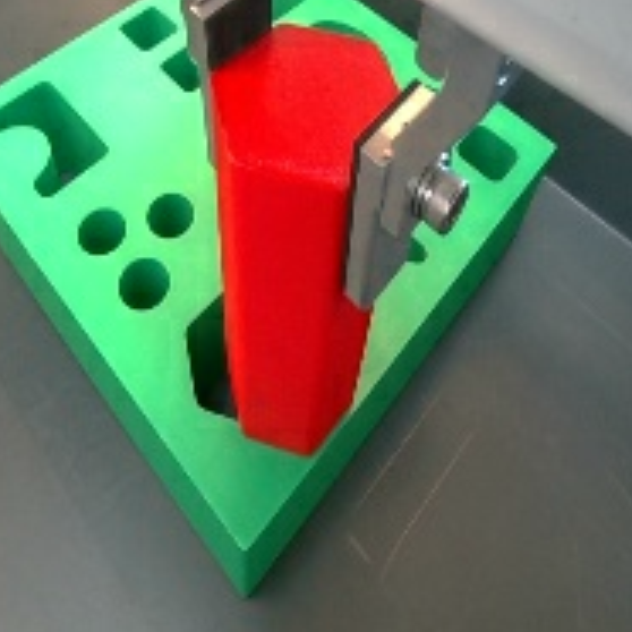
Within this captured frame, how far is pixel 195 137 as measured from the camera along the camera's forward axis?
0.873 feet

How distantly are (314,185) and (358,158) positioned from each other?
0.011 meters

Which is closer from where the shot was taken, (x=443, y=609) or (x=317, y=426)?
(x=317, y=426)

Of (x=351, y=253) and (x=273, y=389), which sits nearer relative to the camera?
(x=351, y=253)

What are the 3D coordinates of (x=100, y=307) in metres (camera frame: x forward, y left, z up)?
(0.215, 0.090, 0.003)

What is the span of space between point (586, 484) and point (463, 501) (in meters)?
0.061

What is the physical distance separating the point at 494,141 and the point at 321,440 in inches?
6.94

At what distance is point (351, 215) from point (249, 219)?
0.079ft

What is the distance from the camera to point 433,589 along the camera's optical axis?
22.9cm

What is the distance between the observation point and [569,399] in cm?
28.1

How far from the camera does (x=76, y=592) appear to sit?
209mm

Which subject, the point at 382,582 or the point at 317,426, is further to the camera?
the point at 382,582

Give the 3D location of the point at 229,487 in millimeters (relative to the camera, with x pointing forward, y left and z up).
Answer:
(187, 31, -46)

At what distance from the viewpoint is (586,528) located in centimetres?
25.0

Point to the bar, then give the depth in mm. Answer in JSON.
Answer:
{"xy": [287, 259], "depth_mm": 133}

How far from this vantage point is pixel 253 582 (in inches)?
8.26

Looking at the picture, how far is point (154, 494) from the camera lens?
232mm

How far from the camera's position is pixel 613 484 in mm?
262
